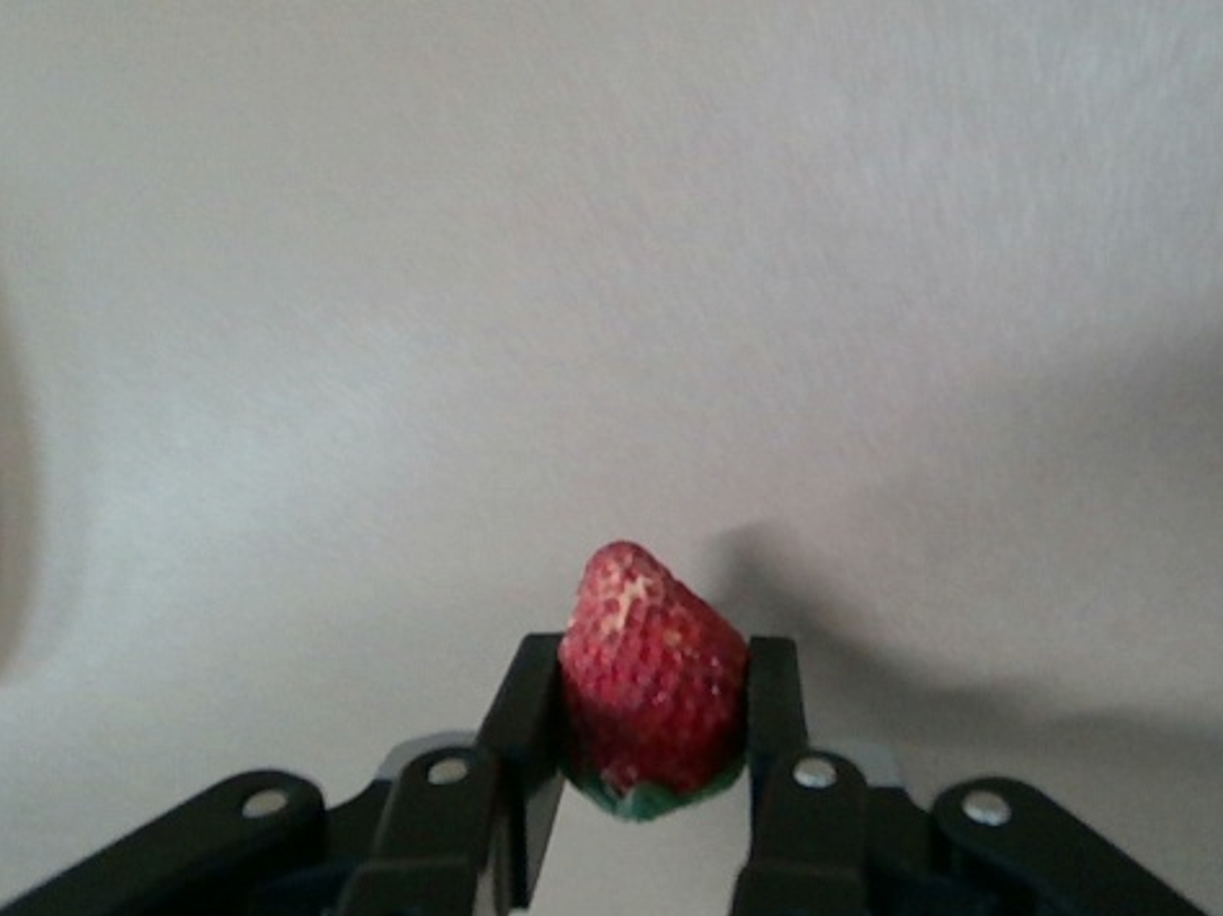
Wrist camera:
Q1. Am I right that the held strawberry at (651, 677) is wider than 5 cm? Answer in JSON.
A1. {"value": false}

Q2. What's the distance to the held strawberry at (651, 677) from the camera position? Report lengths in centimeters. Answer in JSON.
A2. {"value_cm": 13.9}

